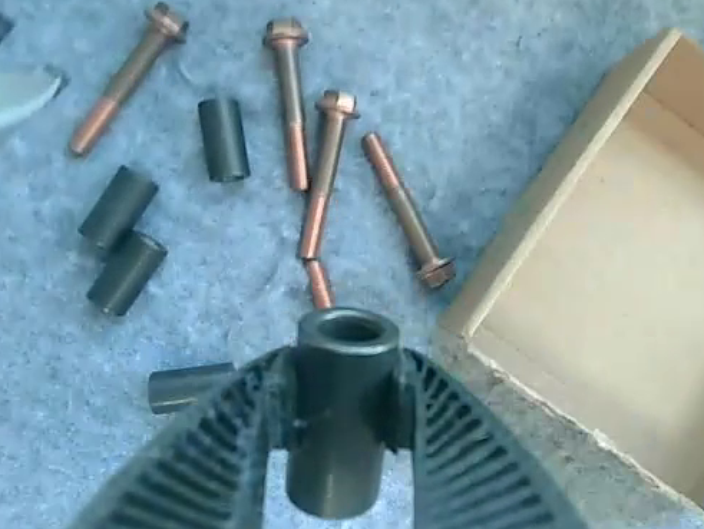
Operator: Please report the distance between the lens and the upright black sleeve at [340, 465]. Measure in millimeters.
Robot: 121 millimeters
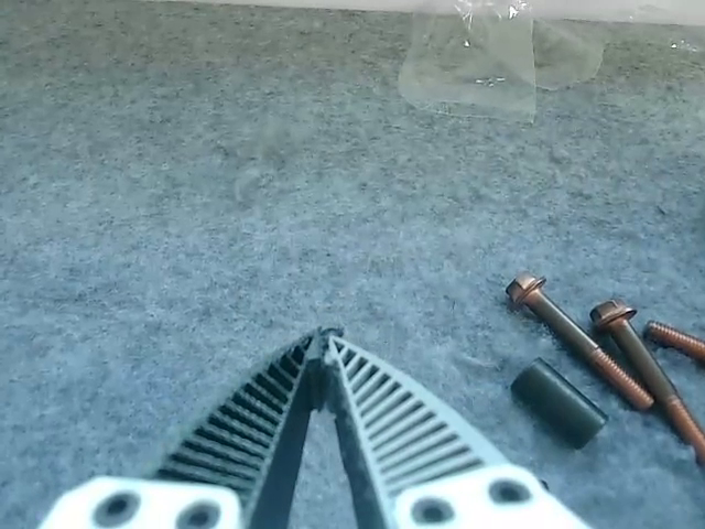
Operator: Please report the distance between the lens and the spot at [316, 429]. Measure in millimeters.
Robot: 202 millimeters
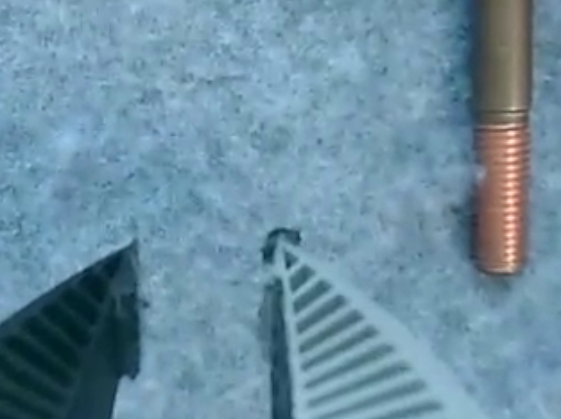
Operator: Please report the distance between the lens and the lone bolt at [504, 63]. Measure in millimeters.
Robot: 149 millimeters
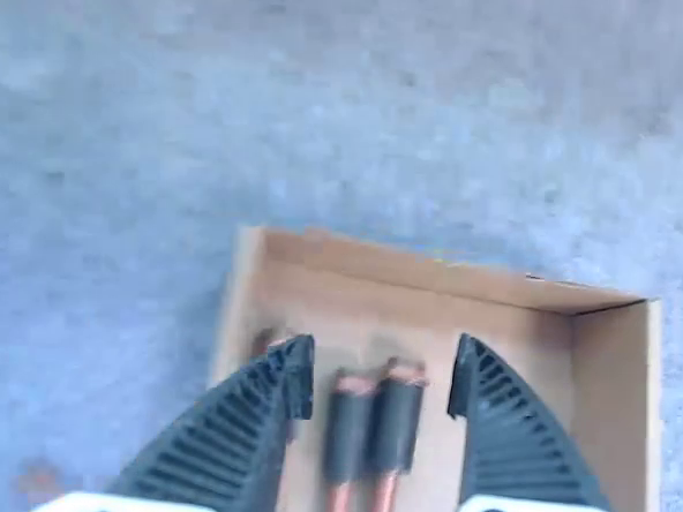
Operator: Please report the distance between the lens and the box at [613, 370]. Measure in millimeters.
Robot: 197 millimeters
